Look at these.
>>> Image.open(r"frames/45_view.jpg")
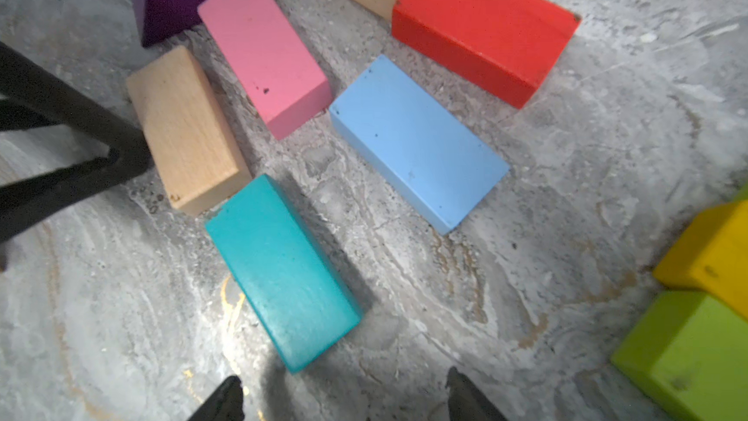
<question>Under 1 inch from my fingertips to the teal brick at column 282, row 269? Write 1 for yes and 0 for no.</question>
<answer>0</answer>
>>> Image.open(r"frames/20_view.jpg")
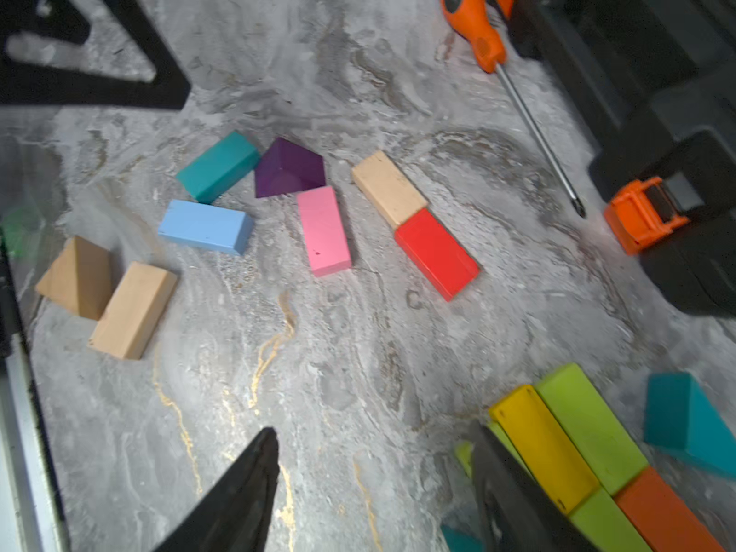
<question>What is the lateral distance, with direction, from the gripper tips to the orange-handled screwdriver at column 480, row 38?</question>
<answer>3.5 inches to the right</answer>
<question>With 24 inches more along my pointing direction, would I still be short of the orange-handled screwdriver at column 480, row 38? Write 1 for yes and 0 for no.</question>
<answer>0</answer>
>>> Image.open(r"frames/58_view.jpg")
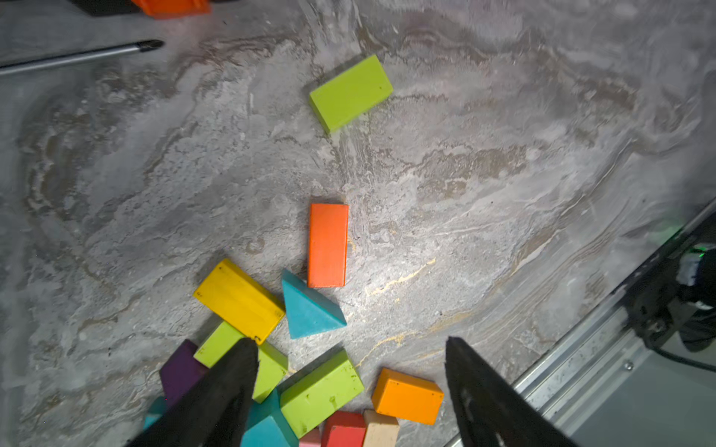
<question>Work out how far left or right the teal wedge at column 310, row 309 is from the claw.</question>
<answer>1.2 inches to the left</answer>
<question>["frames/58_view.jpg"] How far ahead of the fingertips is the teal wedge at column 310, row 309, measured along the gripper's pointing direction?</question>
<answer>2.6 inches</answer>
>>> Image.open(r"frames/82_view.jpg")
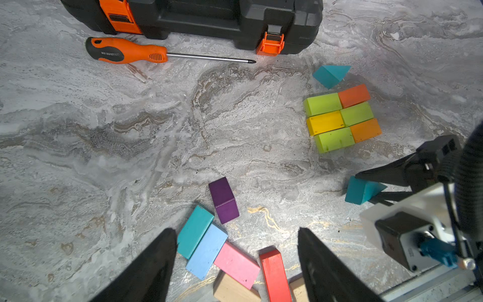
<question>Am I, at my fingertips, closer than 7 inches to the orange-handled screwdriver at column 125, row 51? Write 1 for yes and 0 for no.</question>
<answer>0</answer>
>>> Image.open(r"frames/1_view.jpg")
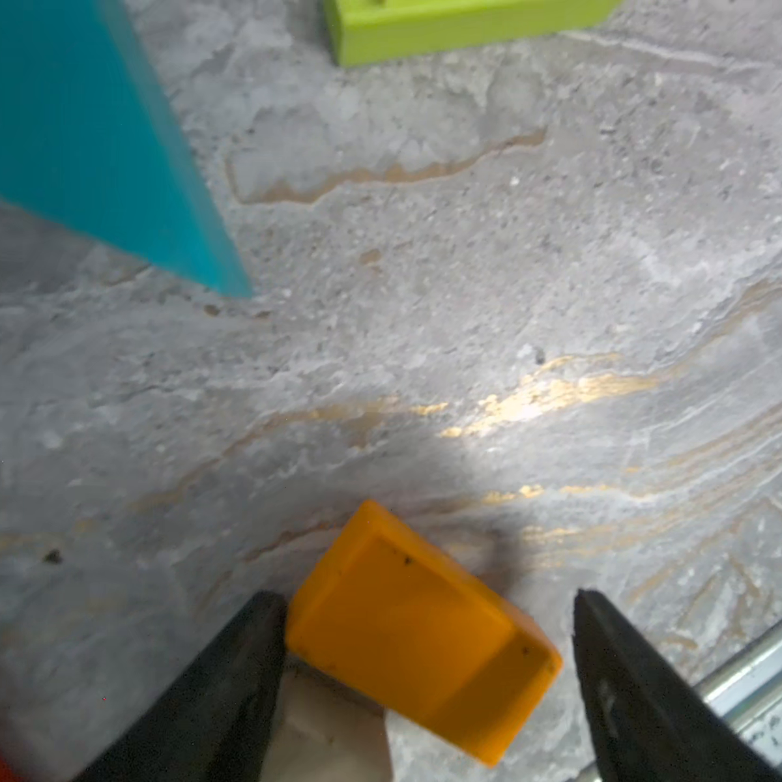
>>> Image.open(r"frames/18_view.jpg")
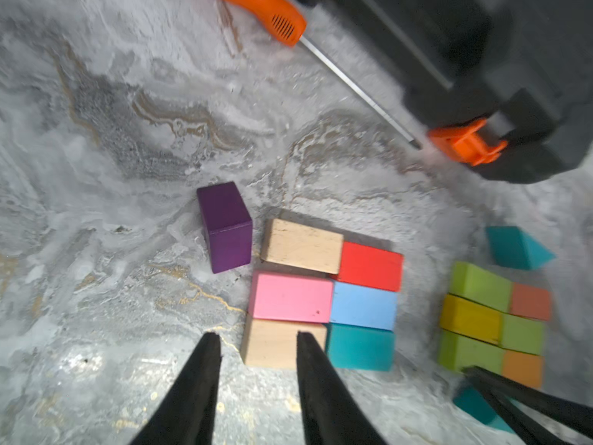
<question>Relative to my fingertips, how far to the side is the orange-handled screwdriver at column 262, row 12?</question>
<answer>0.1 inches to the right</answer>
